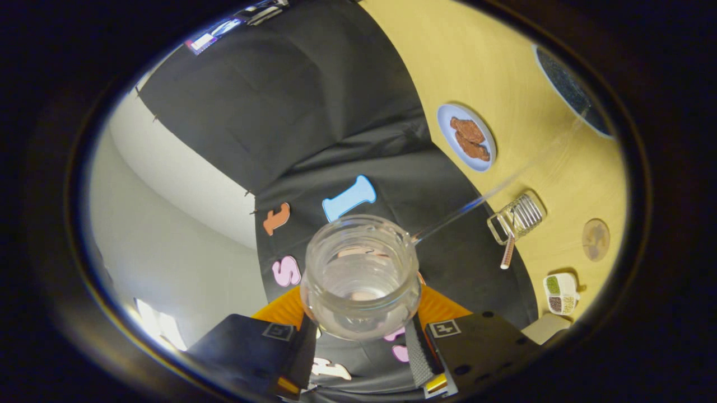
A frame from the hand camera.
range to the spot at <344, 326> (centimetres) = 8.5
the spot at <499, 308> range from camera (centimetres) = 43.3
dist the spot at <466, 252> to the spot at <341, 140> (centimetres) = 100.8
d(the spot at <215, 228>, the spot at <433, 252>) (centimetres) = 344.3
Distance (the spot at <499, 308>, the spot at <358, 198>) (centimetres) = 89.5
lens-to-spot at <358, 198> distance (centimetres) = 96.7
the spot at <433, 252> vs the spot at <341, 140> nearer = spot at <433, 252>
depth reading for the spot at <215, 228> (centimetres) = 248.8
